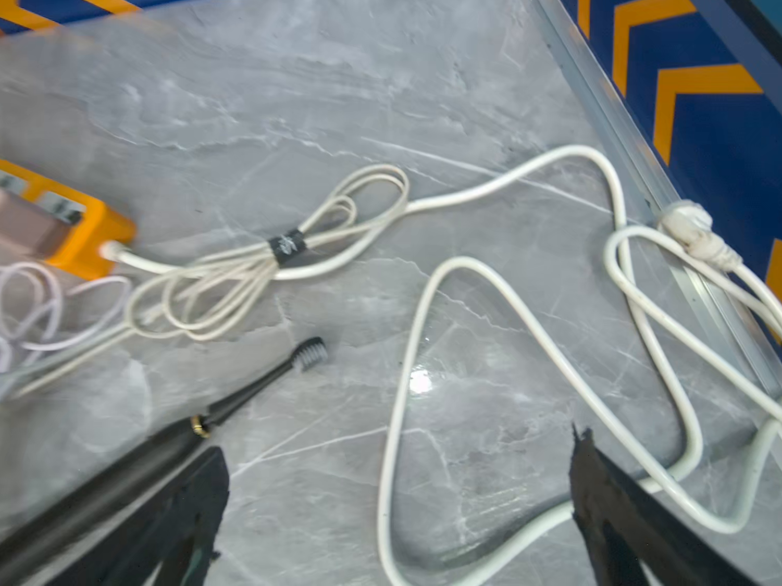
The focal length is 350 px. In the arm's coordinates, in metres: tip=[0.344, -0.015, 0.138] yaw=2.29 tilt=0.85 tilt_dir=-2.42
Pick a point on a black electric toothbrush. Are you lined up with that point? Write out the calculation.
Black electric toothbrush: at (128, 463)
Spot straight below the gripper: (403, 440)
Offset right in the image ≈ -0.157 m
Offset up in the image ≈ -0.012 m
Image right, in the arm's axes = (cos(yaw), sin(yaw)) = (cos(2.29), sin(2.29)) = (-0.659, 0.752)
Image up, in the arm's axes = (-sin(yaw), cos(yaw)) = (-0.752, -0.659)
Move = offset right × image right + offset up × image up = -0.157 × (-0.659, 0.752) + (-0.012) × (-0.752, -0.659) = (0.112, -0.110) m
Target = tip + move = (0.344, -0.015) + (0.112, -0.110) = (0.456, -0.125) m
Length of the move = √(0.112² + (-0.110)²) = 0.157 m
Lined up (within 0.02 m)? 0.157 ≥ 0.02, so no
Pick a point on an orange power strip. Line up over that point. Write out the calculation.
Orange power strip: at (100, 231)
Spot straight below the gripper: (403, 440)
Offset right in the image ≈ -0.213 m
Offset up in the image ≈ 0.123 m
Image right, in the arm's axes = (cos(yaw), sin(yaw)) = (cos(2.29), sin(2.29)) = (-0.659, 0.752)
Image up, in the arm's axes = (-sin(yaw), cos(yaw)) = (-0.752, -0.659)
Move = offset right × image right + offset up × image up = -0.213 × (-0.659, 0.752) + 0.123 × (-0.752, -0.659) = (0.048, -0.241) m
Target = tip + move = (0.344, -0.015) + (0.048, -0.241) = (0.392, -0.256) m
Length of the move = √(0.048² + (-0.241)²) = 0.246 m
Lined up to begin with (within 0.02 m)? 0.246 ≥ 0.02, so no
